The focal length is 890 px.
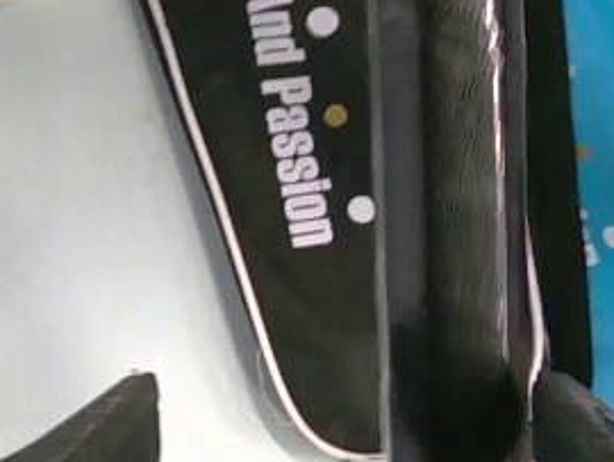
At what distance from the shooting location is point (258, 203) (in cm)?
33.7

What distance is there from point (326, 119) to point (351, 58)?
0.089 ft

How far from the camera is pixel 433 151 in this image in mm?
139

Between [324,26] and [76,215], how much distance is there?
4.75 inches

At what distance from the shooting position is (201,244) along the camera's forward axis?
0.346m

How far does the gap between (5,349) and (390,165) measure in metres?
0.223

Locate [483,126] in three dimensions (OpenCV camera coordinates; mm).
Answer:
(28, -17, 139)

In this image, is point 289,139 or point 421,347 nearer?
point 421,347

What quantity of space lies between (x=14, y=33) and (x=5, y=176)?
2.26 inches

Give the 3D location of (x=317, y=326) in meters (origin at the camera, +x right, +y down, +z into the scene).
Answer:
(0.003, 0.035, 0.322)

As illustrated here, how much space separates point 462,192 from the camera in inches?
5.44

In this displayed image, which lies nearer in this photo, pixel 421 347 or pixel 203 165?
pixel 421 347

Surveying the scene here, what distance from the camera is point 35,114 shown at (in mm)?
344

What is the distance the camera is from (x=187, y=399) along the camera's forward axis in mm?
331

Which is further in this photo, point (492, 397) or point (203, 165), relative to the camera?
point (203, 165)

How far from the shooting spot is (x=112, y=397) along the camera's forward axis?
0.133 meters

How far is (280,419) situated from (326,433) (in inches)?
1.09

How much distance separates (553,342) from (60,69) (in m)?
0.222

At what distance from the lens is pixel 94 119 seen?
34.9cm

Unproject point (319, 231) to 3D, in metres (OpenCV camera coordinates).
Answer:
(0.004, 0.000, 0.335)

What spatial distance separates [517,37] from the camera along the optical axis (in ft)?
0.471
